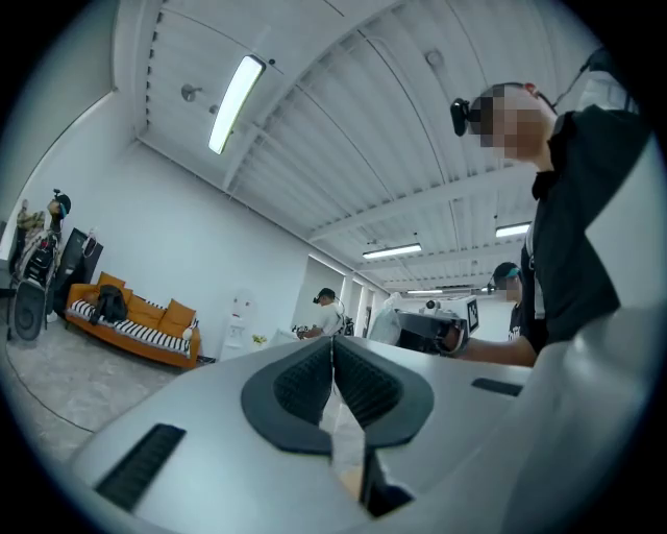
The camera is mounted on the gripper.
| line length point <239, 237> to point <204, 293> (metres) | 1.12 |
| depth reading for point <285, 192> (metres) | 2.46 |
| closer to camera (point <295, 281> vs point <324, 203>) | point <324, 203> |
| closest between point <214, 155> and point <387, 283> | point <214, 155> |
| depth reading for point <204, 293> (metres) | 2.02 |
